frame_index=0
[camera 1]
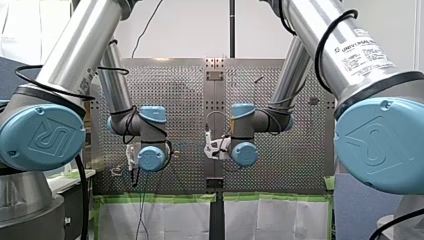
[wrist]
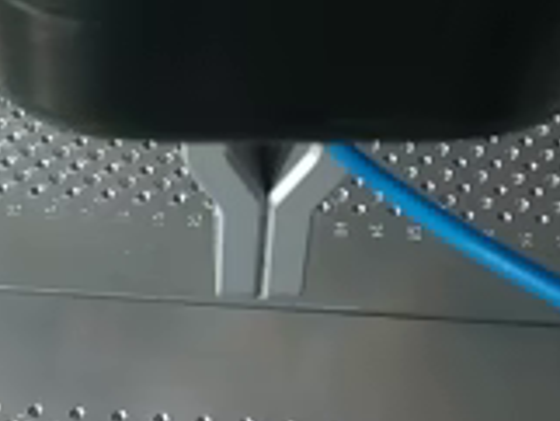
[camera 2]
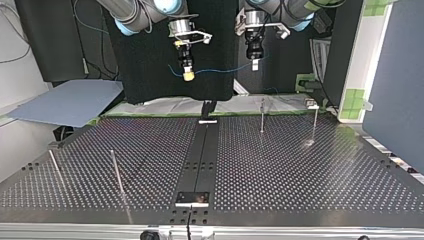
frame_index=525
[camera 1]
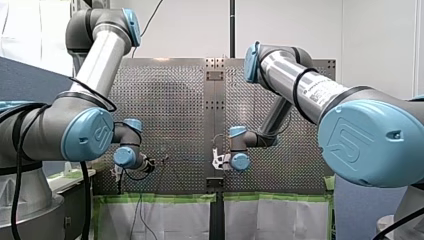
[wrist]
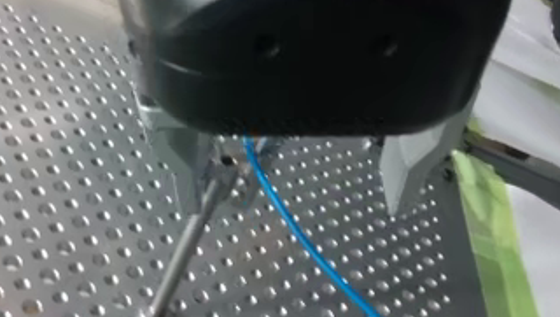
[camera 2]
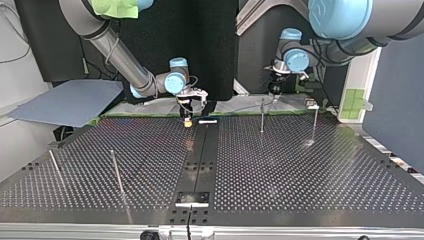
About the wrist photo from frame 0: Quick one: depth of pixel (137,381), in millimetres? The camera is 506 mm from pixel (137,381).
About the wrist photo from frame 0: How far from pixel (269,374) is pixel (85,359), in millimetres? I'd say 90 mm.
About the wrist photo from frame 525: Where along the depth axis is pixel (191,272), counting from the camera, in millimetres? Approximately 314 mm.
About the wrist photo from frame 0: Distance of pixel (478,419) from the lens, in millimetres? It's roughly 511 mm from the lens.
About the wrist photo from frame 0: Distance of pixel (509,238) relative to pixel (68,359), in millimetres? Looks like 247 mm.
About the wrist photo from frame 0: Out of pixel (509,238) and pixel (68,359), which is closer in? It's pixel (68,359).
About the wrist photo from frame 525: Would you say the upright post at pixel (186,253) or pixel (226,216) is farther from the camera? Pixel (226,216) is farther.
